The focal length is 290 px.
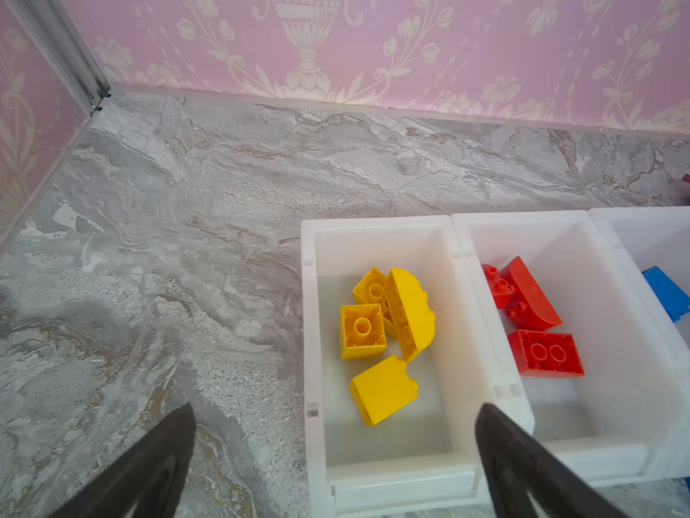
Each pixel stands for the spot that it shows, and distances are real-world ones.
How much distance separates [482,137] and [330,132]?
0.695 feet

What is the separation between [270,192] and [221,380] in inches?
7.58

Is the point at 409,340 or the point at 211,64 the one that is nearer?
the point at 409,340

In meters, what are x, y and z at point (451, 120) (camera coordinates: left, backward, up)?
(-0.153, -0.423, 0.187)

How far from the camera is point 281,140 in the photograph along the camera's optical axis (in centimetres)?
37.6

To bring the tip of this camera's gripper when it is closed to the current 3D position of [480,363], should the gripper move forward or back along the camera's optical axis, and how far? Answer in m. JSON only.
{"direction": "forward", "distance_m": 0.094}

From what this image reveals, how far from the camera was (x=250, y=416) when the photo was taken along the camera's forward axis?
230 mm

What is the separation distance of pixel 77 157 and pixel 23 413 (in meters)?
0.26

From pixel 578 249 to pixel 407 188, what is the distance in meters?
0.17

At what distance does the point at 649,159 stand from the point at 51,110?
2.711 feet

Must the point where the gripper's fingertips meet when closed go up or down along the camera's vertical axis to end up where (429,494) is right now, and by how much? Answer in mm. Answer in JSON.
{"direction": "down", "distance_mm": 90}

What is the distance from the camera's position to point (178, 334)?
0.25 metres

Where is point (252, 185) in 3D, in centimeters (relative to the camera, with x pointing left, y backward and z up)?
(10.9, -33.7, 8.1)

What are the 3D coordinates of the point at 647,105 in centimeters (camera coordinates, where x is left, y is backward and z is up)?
(-44.5, -43.9, 21.2)

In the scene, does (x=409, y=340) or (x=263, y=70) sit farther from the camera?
(x=263, y=70)

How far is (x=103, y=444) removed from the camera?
21.2 cm

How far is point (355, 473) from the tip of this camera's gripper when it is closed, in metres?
0.12

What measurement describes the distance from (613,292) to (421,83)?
0.34 m

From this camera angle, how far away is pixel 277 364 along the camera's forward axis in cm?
24.9

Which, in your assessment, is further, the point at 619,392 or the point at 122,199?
the point at 122,199

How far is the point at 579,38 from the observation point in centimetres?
36.9

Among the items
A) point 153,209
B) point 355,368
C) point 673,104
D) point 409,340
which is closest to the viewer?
point 409,340

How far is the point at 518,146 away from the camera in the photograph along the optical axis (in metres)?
0.41

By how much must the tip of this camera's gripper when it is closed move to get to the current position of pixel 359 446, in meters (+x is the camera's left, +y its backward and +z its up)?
(-0.015, -0.130, -0.084)

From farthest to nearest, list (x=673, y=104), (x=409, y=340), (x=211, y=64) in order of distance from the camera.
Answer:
(x=673, y=104) > (x=211, y=64) > (x=409, y=340)

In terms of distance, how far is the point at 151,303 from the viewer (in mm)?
263

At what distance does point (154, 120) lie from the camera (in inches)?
14.70
